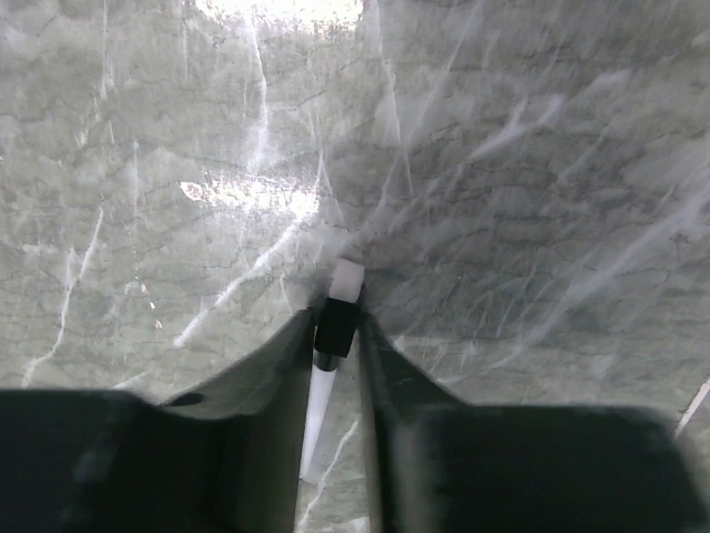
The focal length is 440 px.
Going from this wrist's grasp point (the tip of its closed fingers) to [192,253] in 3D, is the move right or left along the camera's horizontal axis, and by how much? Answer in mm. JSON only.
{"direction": "left", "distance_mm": 48}

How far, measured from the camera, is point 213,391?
0.080 meters

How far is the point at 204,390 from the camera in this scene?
0.266ft

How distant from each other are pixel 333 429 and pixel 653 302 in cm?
12.6

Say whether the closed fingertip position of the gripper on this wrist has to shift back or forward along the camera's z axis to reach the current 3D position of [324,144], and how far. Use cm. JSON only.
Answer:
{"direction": "back", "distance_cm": 2.6}

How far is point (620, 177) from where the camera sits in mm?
118

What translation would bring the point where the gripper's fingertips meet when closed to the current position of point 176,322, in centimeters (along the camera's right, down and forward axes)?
(-6.0, 0.2, 1.3)

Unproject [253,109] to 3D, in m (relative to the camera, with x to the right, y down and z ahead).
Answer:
(-0.028, -0.044, 0.120)

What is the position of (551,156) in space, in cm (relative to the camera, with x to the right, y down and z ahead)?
(5.4, -3.1, 11.7)

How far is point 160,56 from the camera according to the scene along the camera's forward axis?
116 millimetres

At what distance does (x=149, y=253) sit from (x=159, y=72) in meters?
0.060

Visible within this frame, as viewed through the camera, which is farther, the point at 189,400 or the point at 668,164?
the point at 668,164

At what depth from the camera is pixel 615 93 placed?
0.354ft

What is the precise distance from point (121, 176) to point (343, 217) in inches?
2.80

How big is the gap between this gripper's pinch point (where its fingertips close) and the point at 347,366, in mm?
24

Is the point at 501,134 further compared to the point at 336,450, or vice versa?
the point at 336,450

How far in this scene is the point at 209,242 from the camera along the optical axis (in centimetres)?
14.4

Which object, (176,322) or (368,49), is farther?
(176,322)

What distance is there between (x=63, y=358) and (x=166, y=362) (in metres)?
0.047

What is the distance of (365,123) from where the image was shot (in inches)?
4.67

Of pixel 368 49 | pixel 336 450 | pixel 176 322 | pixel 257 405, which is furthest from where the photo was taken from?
pixel 336 450

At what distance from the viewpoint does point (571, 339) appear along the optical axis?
146 mm

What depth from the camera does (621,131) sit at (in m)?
0.112

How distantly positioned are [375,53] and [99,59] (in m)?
0.076

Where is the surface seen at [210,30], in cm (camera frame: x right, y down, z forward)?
(-3.7, -6.2, 11.2)

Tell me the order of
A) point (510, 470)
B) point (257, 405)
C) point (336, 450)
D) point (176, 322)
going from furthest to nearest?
1. point (336, 450)
2. point (176, 322)
3. point (257, 405)
4. point (510, 470)

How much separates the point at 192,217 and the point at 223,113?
3.6 centimetres
